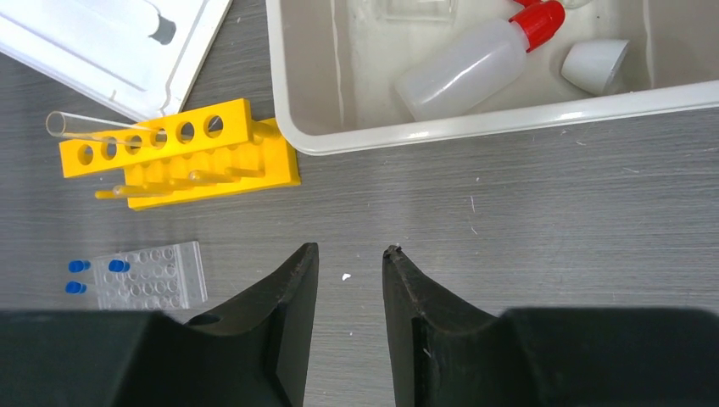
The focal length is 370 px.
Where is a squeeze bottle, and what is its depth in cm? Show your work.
Pixel: (477, 65)
Edges: (468, 30), (504, 87)
Span in the image = √((504 − 468)² + (87 − 30)²) = 67 px
Actual span ≈ 5.7 cm
Depth = focal length × actual span ÷ span in the image = 370 × 5.7 ÷ 67 = 31.5 cm
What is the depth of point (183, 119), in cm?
34.3
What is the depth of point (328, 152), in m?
0.25
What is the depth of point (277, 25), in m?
0.25
